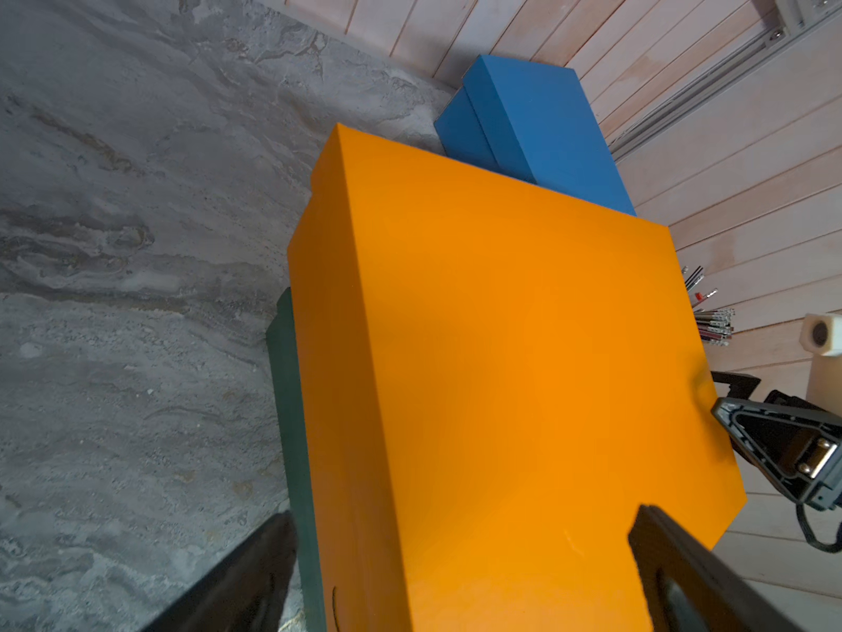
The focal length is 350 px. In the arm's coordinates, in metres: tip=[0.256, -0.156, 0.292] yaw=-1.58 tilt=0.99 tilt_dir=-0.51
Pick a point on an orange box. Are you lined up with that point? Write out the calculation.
Orange box: at (511, 393)
Going straight down, the gripper lands at: (356, 499)
Error right in the picture ~ 0.071 m
Error up in the picture ~ 0.046 m
Picture right, in the arm's axes = (cos(yaw), sin(yaw)) = (cos(-1.58), sin(-1.58)) = (-0.009, -1.000)
Picture up, in the arm's axes = (-sin(yaw), cos(yaw)) = (1.000, -0.009)
Move = error right * picture right + error up * picture up = 0.071 * (-0.009, -1.000) + 0.046 * (1.000, -0.009) = (0.045, -0.071) m
New position = tip + move = (0.256, -0.156) + (0.045, -0.071) = (0.301, -0.227) m
Length of the move = sqrt(0.045**2 + (-0.071)**2) = 0.084 m
Lined up (within 0.02 m)? 0.084 >= 0.02, so no
